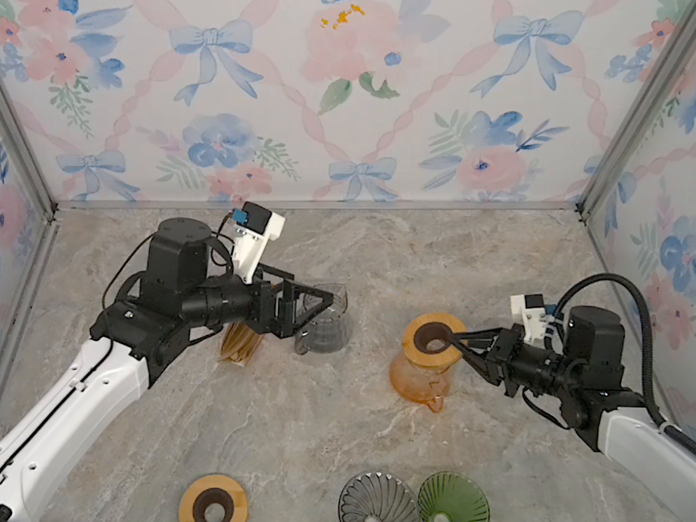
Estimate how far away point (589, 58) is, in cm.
103.1
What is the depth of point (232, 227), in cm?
67.6
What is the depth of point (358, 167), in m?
1.226
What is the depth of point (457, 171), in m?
1.231
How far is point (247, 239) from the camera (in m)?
0.676
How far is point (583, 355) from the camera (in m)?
0.700
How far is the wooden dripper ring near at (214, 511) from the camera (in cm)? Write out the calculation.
Edges: (178, 511), (249, 511)
Actual span: about 10.3 cm
Span in pixels = 249 - 178 = 71 px
Focal length: about 570 px
Depth = focal length * actual span / span in pixels = 570 * 10.3 / 71 = 82.7 cm
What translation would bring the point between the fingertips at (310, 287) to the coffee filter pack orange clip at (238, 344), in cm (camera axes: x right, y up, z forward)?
-11.2, -10.7, 22.9
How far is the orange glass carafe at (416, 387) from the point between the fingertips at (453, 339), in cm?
15.5
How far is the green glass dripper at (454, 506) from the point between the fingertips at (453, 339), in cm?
24.1
